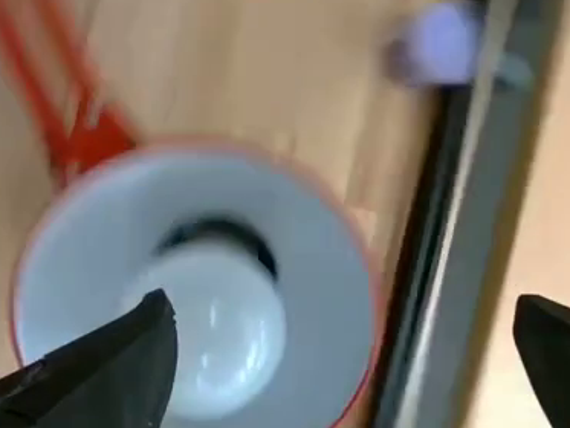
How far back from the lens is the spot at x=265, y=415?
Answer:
~17.2cm
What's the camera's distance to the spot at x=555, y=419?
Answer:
~8.8cm
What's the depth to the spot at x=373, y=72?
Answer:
~31.8cm
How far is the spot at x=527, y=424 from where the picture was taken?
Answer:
~44.7cm
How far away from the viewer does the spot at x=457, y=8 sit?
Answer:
~29.9cm
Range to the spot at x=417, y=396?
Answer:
~37.5cm
